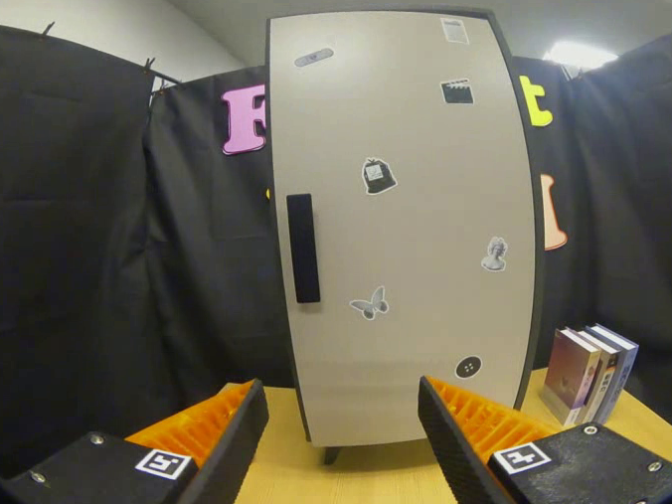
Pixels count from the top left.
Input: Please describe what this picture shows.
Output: The picture shows a pale, sticker-decorated cabinet door with a black handle, standing on a wooden surface in front of dark curtains, with books to the right and two orange-and-black gripper fingers in the foreground.
Input: Tell me the distance from the viewpoint to the pale cabinet near x=402, y=224. A rough figure will do.
Output: Approximately 40 centimetres.
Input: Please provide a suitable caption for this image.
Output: A robotic gripper faces a pale cabinet adorned with assorted stickers.
Input: At what distance from the camera does the dark handle near x=302, y=249 appear? A rough figure will do.
Output: It's roughly 39 centimetres from the lens.
Input: The pale cabinet near x=402, y=224 and the dark handle near x=302, y=249: distance? A rough figure will do.
Output: ~13 centimetres
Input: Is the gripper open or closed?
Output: The gripper is open.
Input: Is point x=488, y=319 nearer to the point the photo was taken from than point x=186, y=193? Reply YES or NO.
Output: YES
